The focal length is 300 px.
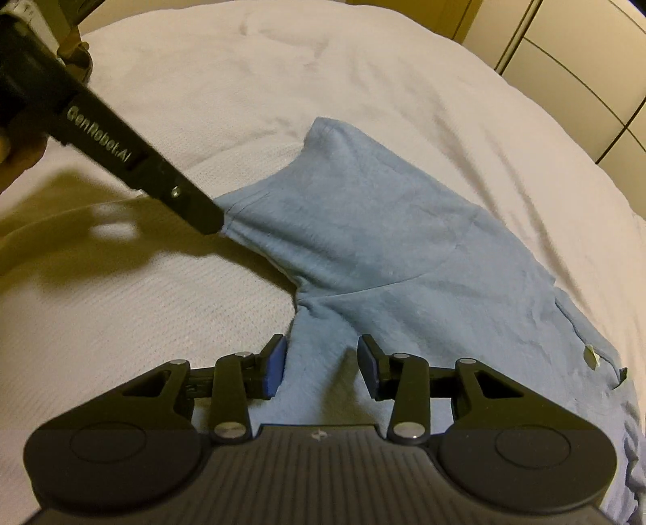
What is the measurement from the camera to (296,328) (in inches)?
6.32

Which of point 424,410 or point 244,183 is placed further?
point 244,183

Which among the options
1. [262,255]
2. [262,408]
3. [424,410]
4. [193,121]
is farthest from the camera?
[193,121]

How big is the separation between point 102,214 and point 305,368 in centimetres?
17.3

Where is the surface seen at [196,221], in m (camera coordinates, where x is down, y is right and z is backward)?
(-0.029, -0.064, -0.150)

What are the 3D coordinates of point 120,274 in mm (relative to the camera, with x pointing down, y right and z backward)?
(-2, -126, -164)

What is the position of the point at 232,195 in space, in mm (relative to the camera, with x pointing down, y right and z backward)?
(-53, -55, -185)

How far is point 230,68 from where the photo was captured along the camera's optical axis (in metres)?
0.30

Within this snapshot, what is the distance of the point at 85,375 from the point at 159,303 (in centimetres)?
6.6

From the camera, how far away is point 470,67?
1.822 ft

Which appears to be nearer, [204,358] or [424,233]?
[204,358]

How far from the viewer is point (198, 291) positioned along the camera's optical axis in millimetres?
173

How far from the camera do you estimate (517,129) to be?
409 mm

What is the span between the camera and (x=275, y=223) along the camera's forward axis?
0.18 meters

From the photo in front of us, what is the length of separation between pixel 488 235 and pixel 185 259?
25.3cm

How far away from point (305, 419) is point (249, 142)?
22.5 centimetres

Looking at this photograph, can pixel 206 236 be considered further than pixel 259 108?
No

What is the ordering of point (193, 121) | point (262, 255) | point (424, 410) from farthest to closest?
point (193, 121) → point (262, 255) → point (424, 410)

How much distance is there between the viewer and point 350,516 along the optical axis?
0.117 feet

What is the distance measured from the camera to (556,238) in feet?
0.92

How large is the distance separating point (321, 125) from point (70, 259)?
0.23 metres

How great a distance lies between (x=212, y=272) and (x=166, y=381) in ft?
0.35

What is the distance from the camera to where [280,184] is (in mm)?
203
